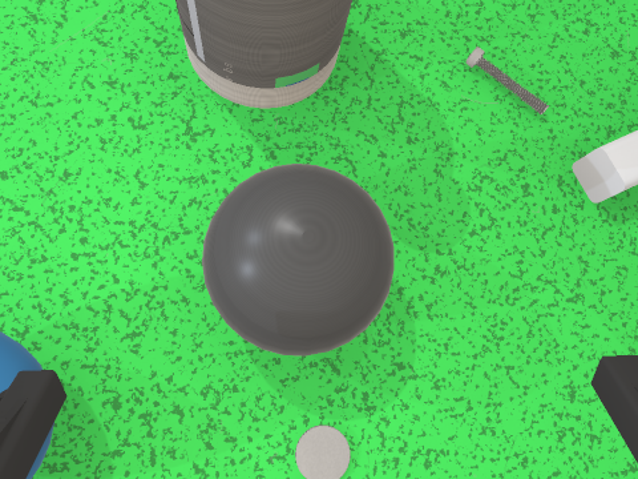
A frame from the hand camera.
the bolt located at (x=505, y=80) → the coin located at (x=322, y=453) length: 0.16 m.
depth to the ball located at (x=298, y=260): 0.13 m.
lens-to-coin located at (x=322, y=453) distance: 0.17 m.
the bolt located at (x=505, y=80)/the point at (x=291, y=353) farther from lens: The bolt located at (x=505, y=80).
